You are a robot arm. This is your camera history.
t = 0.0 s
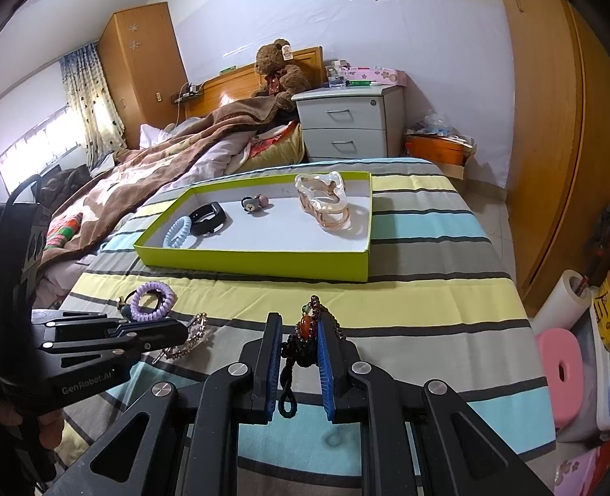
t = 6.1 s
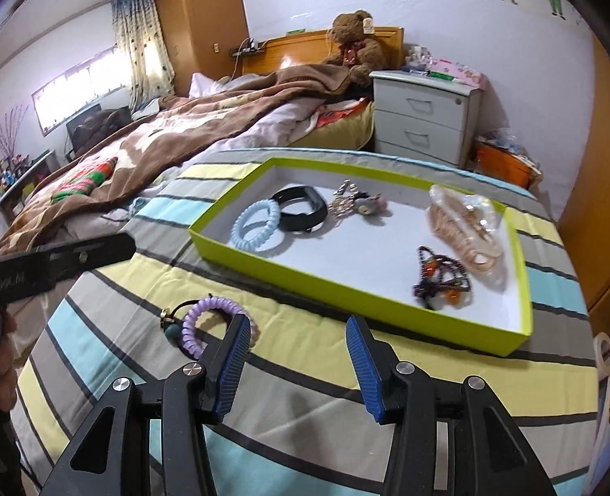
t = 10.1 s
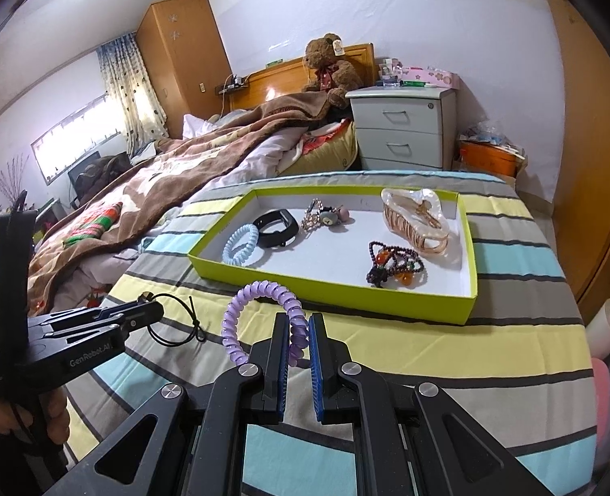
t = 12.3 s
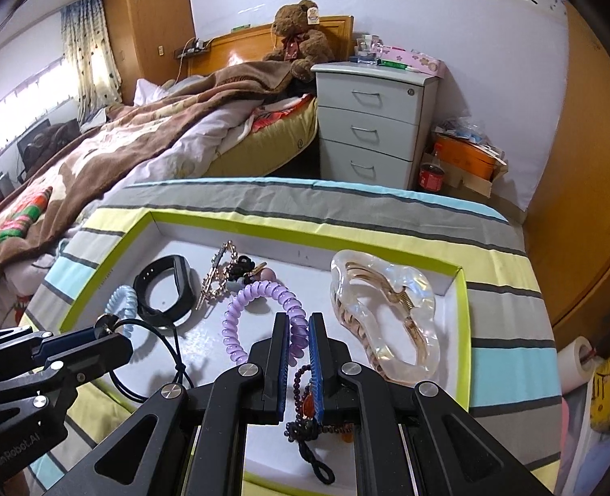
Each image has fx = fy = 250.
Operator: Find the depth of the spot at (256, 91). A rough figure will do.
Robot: 766 mm
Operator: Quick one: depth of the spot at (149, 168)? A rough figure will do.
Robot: 483 mm
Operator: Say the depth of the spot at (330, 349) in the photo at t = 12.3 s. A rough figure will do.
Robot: 91 mm
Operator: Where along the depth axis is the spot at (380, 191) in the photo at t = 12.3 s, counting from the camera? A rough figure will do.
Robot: 263 mm
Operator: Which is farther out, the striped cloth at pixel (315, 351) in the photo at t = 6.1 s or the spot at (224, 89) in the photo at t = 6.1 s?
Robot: The spot at (224, 89) in the photo at t = 6.1 s
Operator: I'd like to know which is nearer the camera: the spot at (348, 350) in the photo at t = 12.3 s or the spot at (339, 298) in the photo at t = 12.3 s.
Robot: The spot at (348, 350) in the photo at t = 12.3 s
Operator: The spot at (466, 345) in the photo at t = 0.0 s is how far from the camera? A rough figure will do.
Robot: 140 mm
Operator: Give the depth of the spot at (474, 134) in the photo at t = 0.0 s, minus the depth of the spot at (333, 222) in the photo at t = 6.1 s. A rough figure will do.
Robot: 758 mm
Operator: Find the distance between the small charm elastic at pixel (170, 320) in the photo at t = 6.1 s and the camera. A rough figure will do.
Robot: 167 mm
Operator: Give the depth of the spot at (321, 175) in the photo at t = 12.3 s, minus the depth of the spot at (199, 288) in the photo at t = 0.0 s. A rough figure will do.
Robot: 833 mm
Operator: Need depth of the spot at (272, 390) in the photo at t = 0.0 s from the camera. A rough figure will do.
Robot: 69 mm
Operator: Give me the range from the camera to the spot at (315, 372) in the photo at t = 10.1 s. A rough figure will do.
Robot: 79 mm
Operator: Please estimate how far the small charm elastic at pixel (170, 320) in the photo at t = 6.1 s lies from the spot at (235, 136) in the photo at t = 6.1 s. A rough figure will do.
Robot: 639 mm
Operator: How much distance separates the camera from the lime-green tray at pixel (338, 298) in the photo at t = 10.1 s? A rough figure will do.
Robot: 192 mm
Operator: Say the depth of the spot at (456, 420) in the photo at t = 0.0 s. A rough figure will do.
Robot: 49 mm
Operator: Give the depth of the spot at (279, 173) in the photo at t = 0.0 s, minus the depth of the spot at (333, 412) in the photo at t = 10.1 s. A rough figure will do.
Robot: 354 mm
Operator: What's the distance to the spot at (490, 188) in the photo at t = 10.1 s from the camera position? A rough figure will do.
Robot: 289 mm
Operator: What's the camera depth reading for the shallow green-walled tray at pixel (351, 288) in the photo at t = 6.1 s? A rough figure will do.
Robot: 146 mm
